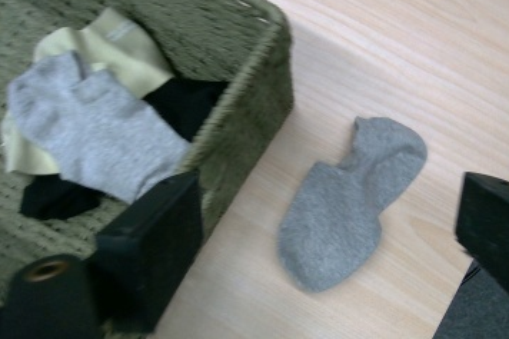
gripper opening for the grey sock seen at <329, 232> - 0.07 m.
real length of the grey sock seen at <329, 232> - 0.15 m.
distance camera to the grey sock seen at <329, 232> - 0.25 m.
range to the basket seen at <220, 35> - 0.20 m.
